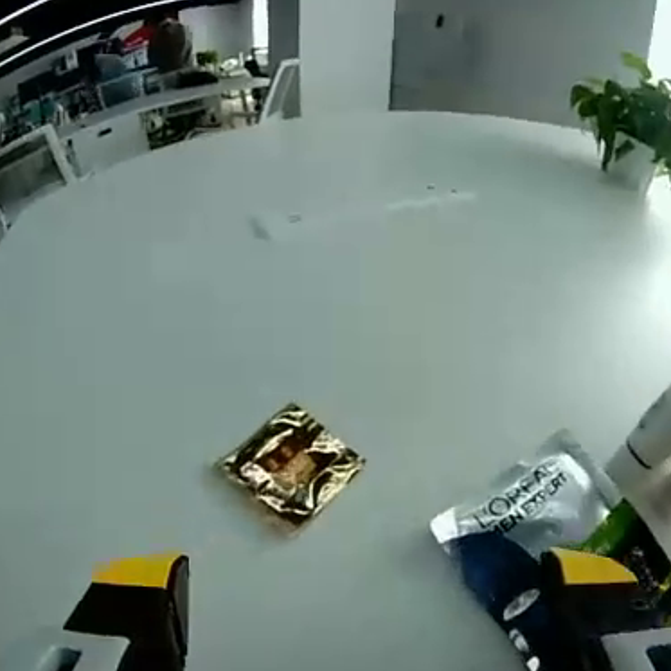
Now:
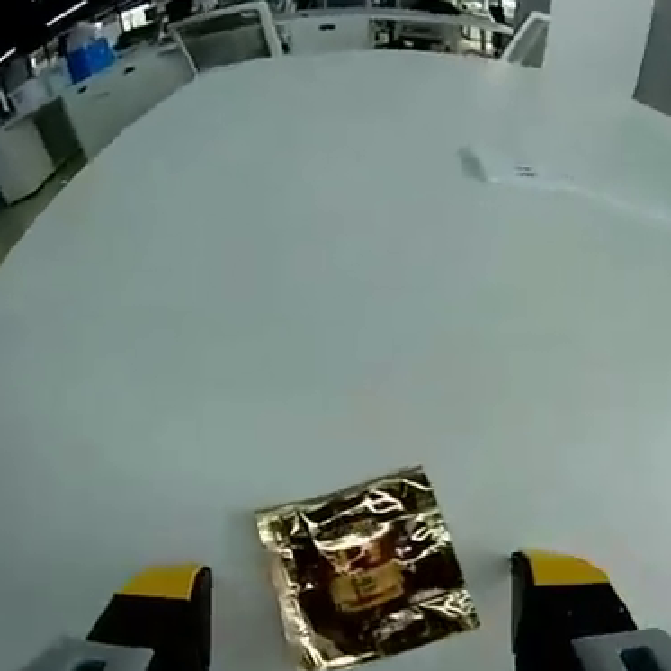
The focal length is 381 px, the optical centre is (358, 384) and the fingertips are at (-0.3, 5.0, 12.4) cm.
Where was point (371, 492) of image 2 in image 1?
[273, 423]
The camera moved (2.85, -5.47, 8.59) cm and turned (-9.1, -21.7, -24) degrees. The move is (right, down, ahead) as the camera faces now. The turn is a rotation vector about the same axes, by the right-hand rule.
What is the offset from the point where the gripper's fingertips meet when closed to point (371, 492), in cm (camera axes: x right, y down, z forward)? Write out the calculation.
Same point in image 1: (273, 423)
Lens distortion: small
With the camera's turn undone = (273, 423) rotated by (9.1, 21.7, 24) degrees = (420, 356)
Shift in y = 356 - 492 = -136 px
Pixels from centre = 356 - 384 = -28 px
Depth = (focal length × move down - pixels from centre × move ahead) / shift = (381 × (-5.47) - (-28) × 8.59) / (-136) = (-2084.07 - (-240.52)) / (-136) = -1843.55 / (-136) = 13.6 cm
Right of the camera = (x - centre x) × depth / focal length = (371 - 358) × 13.6 / 381 = 0.5 cm
Down from the camera = (y - centre y) × depth / focal length = (492 - 384) × 13.6 / 381 = 3.9 cm
From the fingertips = (right, down, depth) - fingertips = (0.5, 3.9, 13.6) - (-0.3, 5.0, 12.4) = (0.8, -1.1, 1.2) cm
Between the fingers? maybe
